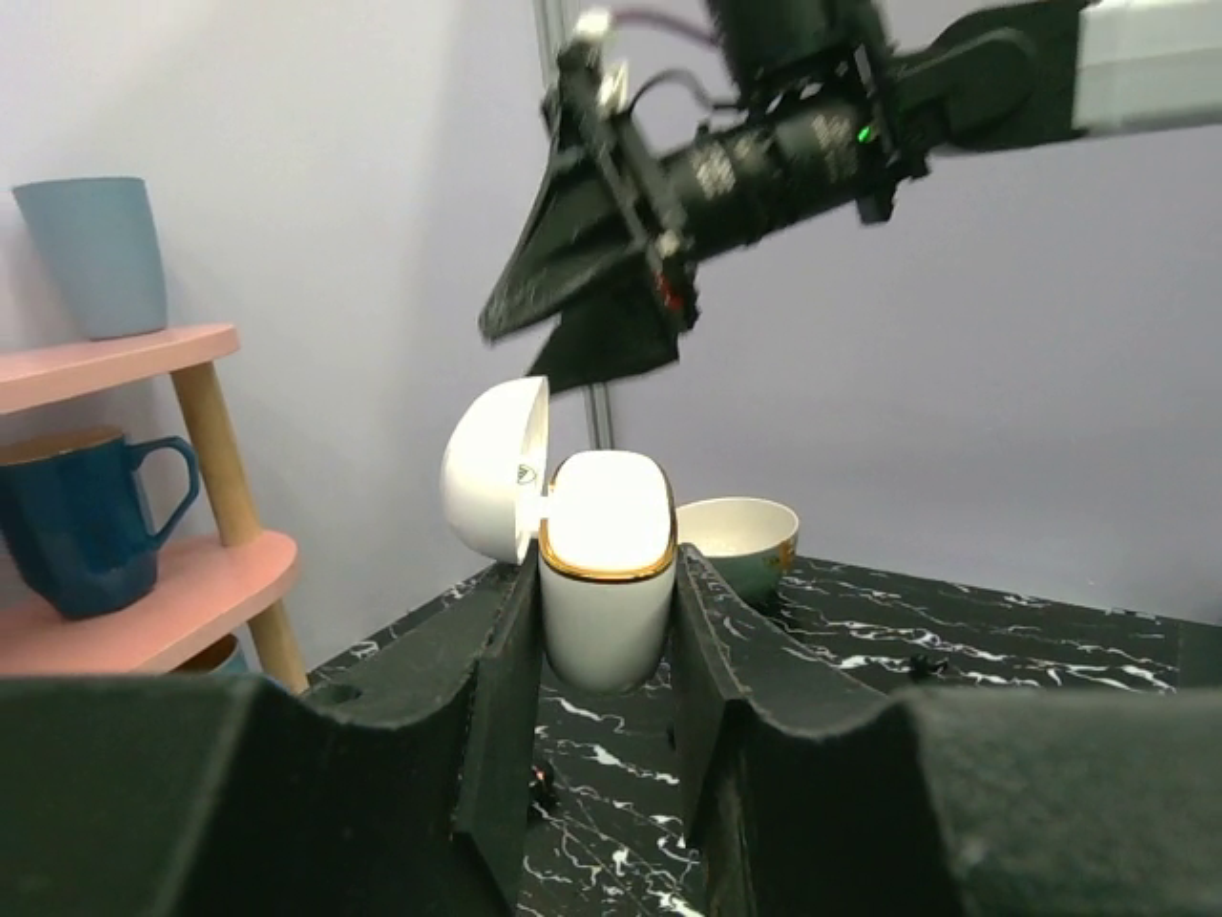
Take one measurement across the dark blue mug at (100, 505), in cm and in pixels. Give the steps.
Physical size ≈ 11.9 cm
Opposite edges: (100, 428), (100, 614)
Size in the image = 614 − 428 = 186 px
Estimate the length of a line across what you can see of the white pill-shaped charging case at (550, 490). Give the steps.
Physical size ≈ 5.4 cm
Opposite edges: (481, 395), (663, 646)
Size in the image = √((663 − 481)² + (646 − 395)²) = 310 px
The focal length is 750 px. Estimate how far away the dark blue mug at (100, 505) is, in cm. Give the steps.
Depth = focal length × physical size / size in the image = 750 × 11.9 / 186 = 48.0 cm
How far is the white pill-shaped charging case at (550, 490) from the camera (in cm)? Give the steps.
Depth = focal length × physical size / size in the image = 750 × 5.4 / 310 = 13.1 cm
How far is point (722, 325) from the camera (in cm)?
91.3
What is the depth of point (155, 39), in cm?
57.1
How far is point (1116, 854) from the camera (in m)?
0.030
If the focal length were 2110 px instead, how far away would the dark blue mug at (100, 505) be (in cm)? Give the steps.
Depth = focal length × physical size / size in the image = 2110 × 11.9 / 186 = 135.0 cm
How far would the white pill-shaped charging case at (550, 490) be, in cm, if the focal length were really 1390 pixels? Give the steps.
Depth = focal length × physical size / size in the image = 1390 × 5.4 / 310 = 24.2 cm
